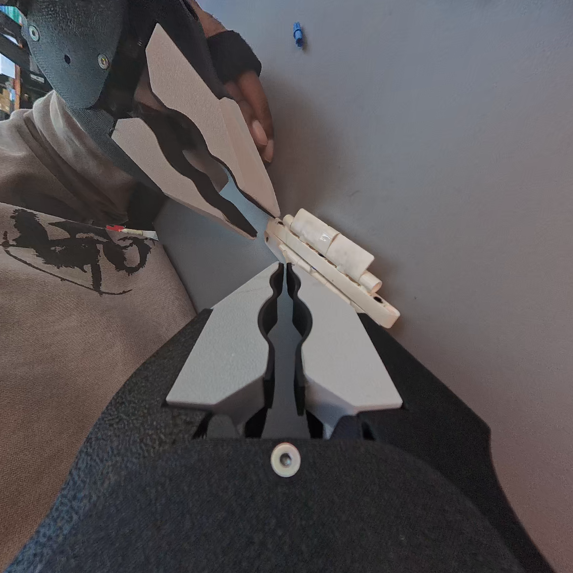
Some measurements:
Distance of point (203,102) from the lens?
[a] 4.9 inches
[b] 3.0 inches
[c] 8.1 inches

a

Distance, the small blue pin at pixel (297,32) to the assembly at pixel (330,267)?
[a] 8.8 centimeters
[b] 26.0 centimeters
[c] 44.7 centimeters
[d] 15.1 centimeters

d

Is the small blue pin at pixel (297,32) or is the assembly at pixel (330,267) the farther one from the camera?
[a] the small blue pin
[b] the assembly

a

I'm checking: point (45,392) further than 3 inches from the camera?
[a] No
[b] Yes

b

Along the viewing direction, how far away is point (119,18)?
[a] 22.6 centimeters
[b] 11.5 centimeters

b

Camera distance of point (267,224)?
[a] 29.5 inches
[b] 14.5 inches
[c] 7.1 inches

c

